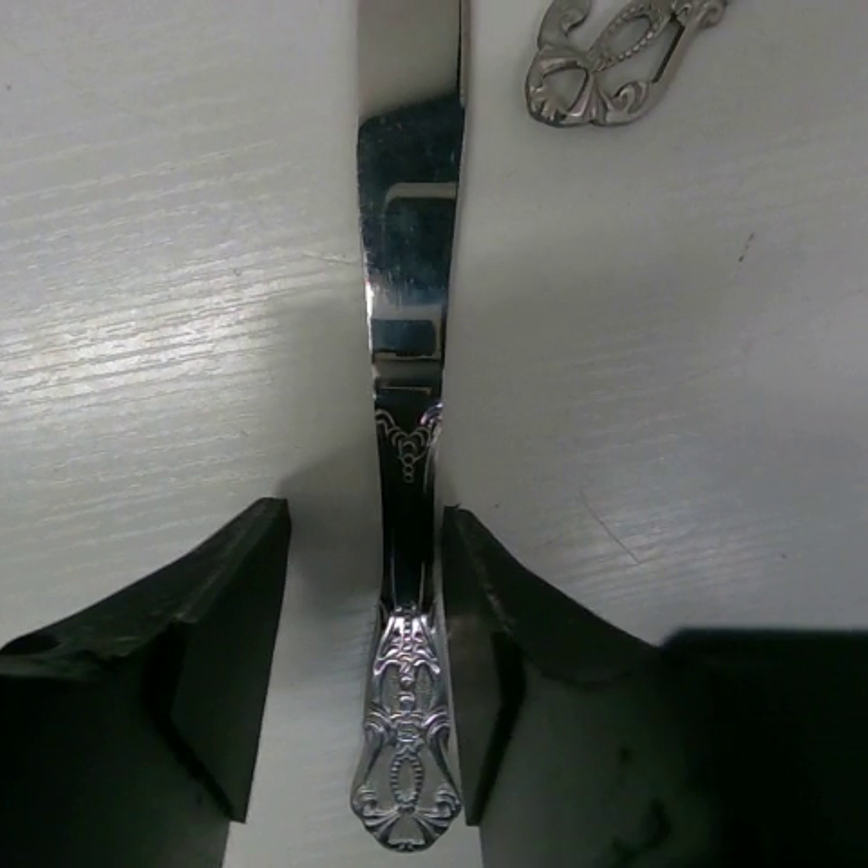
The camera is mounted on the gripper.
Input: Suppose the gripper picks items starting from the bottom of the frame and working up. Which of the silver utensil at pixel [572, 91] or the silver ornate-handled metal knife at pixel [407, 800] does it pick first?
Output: the silver ornate-handled metal knife
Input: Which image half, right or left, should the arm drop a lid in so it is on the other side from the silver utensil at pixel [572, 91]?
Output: left
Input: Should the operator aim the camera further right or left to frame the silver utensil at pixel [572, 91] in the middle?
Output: right
